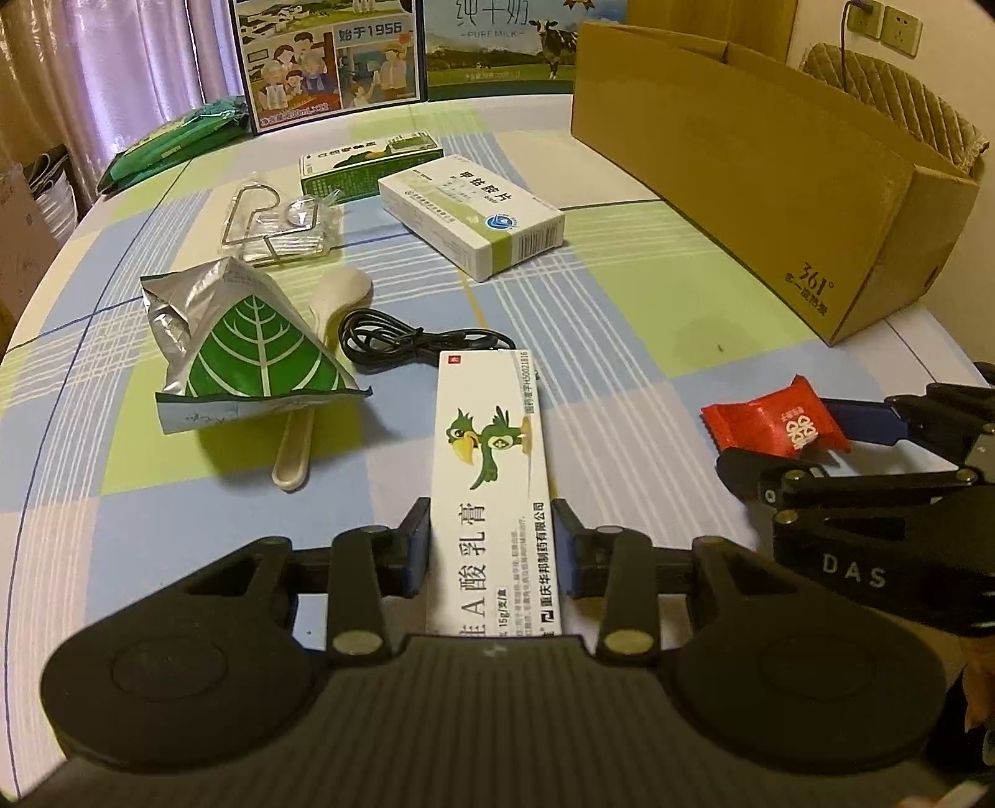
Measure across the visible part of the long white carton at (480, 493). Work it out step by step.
Physical size ≈ 3.7 cm
Opposite edges: (431, 493), (548, 493)
Size in the image = 548 − 431 = 117 px
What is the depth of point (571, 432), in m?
0.199
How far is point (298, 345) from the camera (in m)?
0.178
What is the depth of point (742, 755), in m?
0.036
